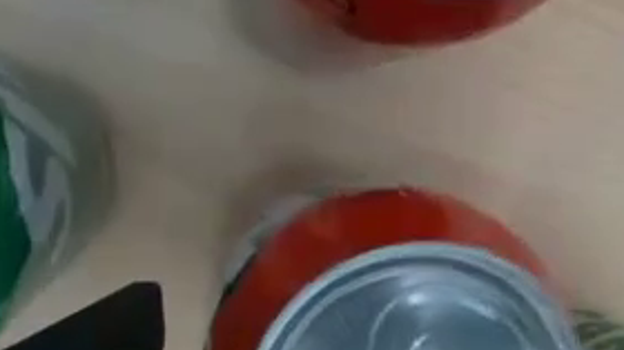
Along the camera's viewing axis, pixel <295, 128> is 0.228m out.
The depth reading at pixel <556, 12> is 0.233m.
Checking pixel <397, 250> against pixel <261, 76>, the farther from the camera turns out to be pixel <261, 76>.
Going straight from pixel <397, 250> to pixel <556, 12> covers 0.158m.
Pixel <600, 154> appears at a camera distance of 0.238m.
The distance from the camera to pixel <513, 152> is 0.235m.
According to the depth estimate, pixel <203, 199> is 0.227m from the camera.
